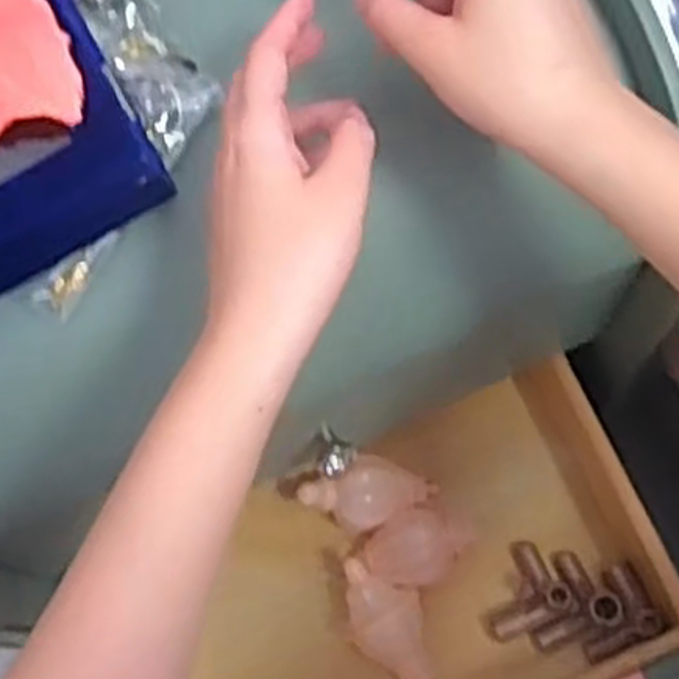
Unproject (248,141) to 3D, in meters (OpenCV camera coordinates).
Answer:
(-0.031, -0.068, 0.378)

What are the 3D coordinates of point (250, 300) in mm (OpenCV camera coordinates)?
(-30, -13, 365)

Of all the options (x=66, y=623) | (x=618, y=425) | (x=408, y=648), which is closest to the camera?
(x=66, y=623)

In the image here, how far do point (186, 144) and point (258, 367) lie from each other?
0.148 metres

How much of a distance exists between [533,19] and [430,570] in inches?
16.78

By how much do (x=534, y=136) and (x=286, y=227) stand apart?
3.51 inches

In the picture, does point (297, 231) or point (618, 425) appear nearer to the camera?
point (297, 231)

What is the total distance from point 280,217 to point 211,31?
0.152 m

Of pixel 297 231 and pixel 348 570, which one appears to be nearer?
pixel 297 231

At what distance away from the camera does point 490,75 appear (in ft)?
1.217

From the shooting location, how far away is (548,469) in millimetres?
760

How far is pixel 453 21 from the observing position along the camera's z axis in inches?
15.03

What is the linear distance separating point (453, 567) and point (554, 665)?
0.098 meters

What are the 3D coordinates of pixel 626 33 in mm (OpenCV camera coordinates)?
(127, -135, 478)

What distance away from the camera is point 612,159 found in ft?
1.143

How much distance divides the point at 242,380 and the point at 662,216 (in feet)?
0.475

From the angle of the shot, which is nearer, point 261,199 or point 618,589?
point 261,199

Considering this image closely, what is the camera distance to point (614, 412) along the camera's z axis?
2.552 ft

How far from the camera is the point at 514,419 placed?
30.59 inches

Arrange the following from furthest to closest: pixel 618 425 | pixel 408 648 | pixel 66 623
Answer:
1. pixel 618 425
2. pixel 408 648
3. pixel 66 623

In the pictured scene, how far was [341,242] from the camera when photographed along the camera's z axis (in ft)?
1.209

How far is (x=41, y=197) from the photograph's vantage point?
0.414 m

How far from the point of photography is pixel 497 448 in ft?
2.546
